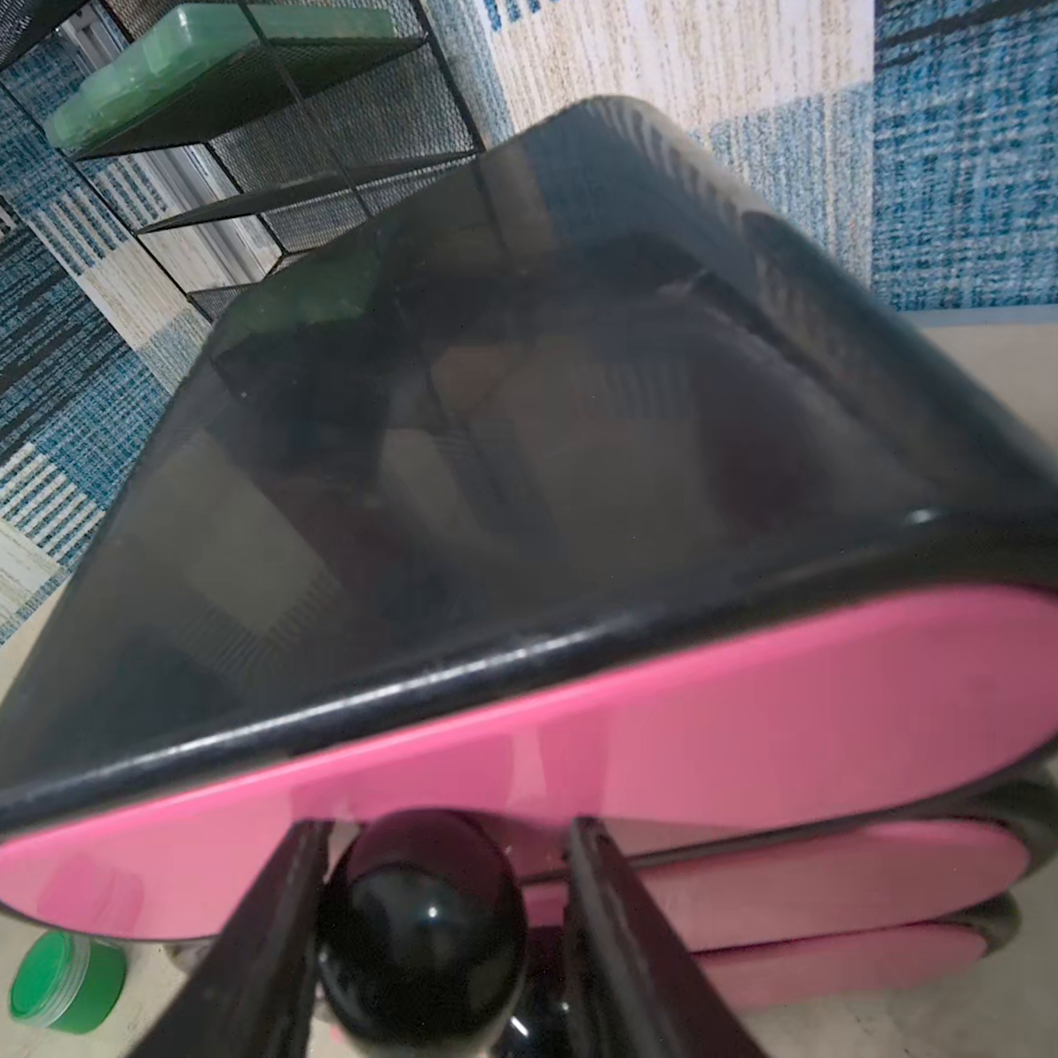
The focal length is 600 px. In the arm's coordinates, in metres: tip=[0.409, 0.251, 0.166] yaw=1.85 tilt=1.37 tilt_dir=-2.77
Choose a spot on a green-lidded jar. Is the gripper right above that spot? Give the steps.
Green-lidded jar: pixel (69, 978)
Where the gripper would land: (450, 862)
Gap right in the picture: about -0.245 m
Gap up in the picture: about 0.043 m, ignoring height (the point only appears below the landing spot because of the viewpoint)
Picture right, in the arm's axes = (cos(yaw), sin(yaw)) = (cos(1.85), sin(1.85)) = (-0.276, 0.961)
Picture up, in the arm's axes = (-sin(yaw), cos(yaw)) = (-0.961, -0.276)
Move = gap right * picture right + gap up * picture up = -0.245 * (-0.276, 0.961) + 0.043 * (-0.961, -0.276) = (0.026, -0.247) m
Goal = tip + move = (0.409, 0.251) + (0.026, -0.247) = (0.435, 0.004) m
Length of the move = sqrt(0.026^2 + (-0.247)^2) = 0.248 m
Lined up (within 0.02 m)? 0.248 >= 0.02, so no
